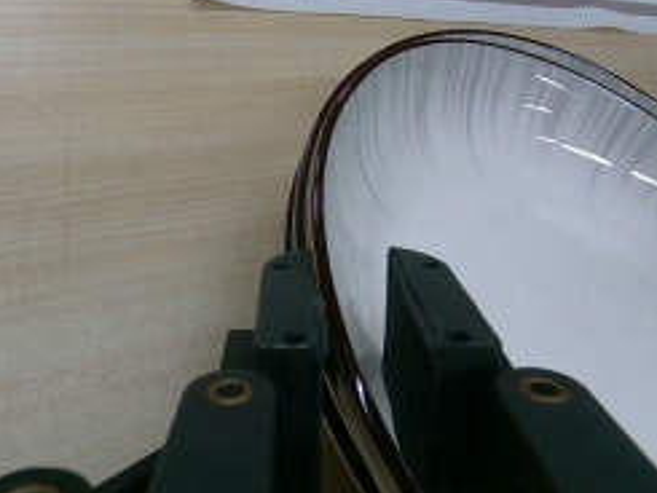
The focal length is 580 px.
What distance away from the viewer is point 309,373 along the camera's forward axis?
0.075m

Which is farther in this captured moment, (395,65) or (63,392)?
(395,65)

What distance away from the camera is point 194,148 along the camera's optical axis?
0.171 metres

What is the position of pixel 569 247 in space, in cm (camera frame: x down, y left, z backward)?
(0.1, -7.8, -19.2)

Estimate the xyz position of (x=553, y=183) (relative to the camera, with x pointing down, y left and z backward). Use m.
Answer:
(-0.021, -0.076, -0.201)

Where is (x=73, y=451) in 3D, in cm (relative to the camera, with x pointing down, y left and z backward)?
(4.3, 5.4, -11.9)

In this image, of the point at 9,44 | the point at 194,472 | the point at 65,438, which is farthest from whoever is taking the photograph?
the point at 9,44

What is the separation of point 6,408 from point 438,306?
0.306 feet

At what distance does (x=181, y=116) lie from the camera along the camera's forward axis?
0.576ft

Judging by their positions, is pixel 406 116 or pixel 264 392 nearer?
pixel 264 392

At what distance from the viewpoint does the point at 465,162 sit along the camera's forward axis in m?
0.188

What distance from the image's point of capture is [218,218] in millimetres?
162

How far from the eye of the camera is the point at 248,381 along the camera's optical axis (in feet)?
0.231

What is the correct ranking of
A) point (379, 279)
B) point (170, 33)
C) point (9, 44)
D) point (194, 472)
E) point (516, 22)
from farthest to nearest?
point (516, 22) → point (170, 33) → point (9, 44) → point (379, 279) → point (194, 472)

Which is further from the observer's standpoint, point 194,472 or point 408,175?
point 408,175

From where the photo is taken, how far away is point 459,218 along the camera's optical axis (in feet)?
0.582

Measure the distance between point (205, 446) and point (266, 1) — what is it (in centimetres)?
19.5

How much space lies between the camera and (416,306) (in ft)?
0.277

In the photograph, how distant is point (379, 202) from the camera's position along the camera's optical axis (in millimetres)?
163

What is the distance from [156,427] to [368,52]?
16.2cm

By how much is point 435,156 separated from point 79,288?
0.360 feet

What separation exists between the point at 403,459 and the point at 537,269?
11.7 cm

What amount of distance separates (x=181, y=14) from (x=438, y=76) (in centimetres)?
8.9
